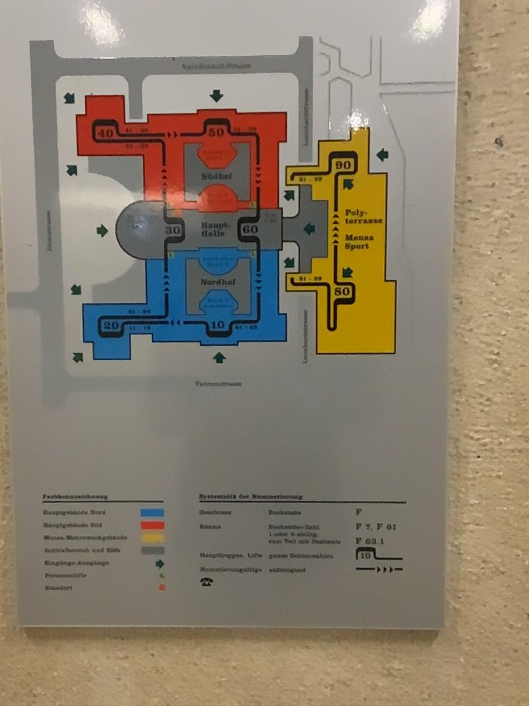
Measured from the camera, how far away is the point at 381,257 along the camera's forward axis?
868mm

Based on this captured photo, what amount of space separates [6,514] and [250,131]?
44 cm

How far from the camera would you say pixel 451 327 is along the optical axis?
882 millimetres

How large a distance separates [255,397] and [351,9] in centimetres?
37

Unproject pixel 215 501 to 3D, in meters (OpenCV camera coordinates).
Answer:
(-0.05, 0.14, 0.90)

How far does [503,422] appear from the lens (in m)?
0.90

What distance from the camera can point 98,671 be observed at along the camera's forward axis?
93 cm

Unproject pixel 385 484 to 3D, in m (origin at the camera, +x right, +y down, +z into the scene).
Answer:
(0.12, 0.13, 0.89)

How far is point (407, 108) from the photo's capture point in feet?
2.79

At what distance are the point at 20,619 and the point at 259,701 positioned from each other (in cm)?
25

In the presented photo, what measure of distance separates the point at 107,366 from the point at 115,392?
0.09ft

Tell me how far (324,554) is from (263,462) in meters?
0.11

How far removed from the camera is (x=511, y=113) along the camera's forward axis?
0.86 m

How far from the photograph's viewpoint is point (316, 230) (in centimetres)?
87

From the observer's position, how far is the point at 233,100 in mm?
851

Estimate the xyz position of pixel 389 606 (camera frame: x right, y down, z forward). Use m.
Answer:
(0.12, 0.25, 0.91)

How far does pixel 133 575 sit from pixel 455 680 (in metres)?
0.34

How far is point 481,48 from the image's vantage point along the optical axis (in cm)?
86
